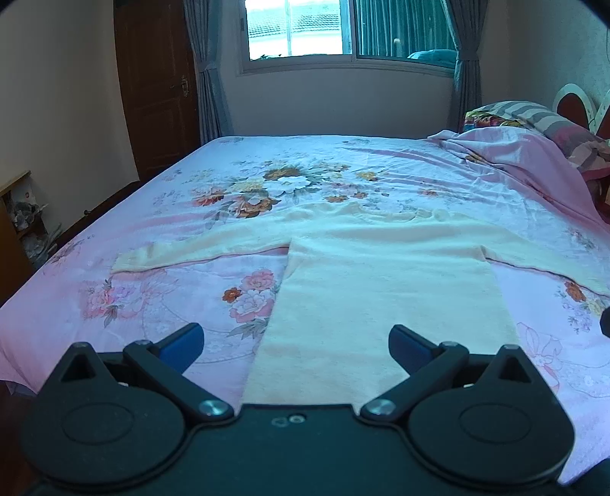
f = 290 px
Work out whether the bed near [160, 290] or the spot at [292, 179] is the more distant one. The spot at [292, 179]
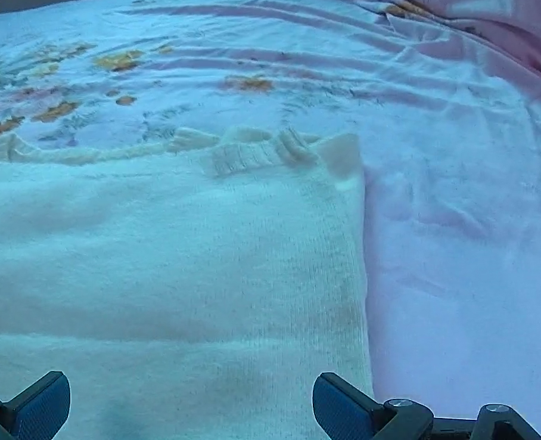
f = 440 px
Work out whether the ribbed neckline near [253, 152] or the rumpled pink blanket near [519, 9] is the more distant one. The rumpled pink blanket
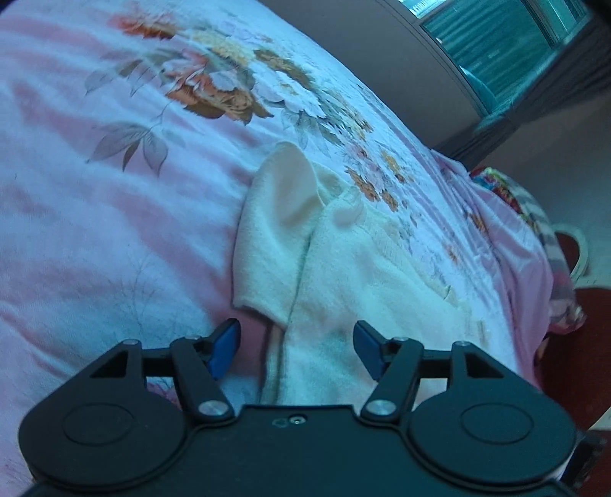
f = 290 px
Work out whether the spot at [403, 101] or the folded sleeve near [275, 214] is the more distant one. The spot at [403, 101]
